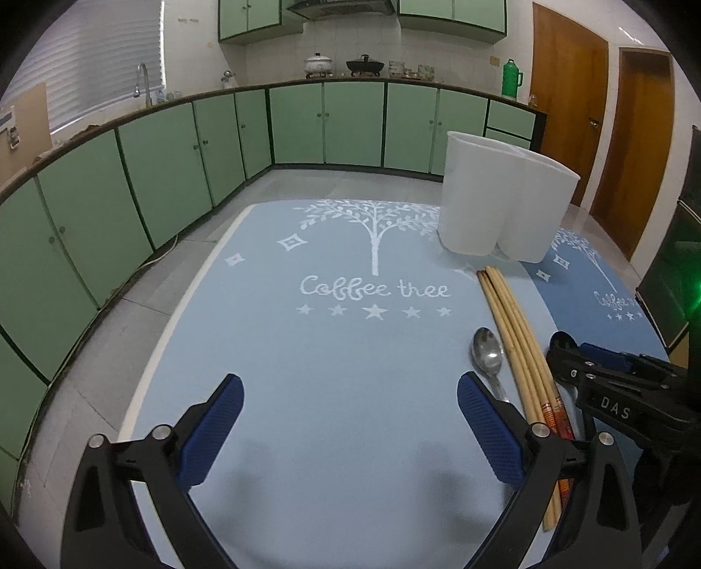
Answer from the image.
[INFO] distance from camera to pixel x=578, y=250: 301 mm
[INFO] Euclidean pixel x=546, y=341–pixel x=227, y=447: 258 mm
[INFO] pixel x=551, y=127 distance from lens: 1583 mm
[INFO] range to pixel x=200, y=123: 1101 mm
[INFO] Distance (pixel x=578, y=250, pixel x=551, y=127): 2494 mm
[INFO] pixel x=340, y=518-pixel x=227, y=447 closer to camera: Pixel x=340, y=518
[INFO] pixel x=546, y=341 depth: 188 mm
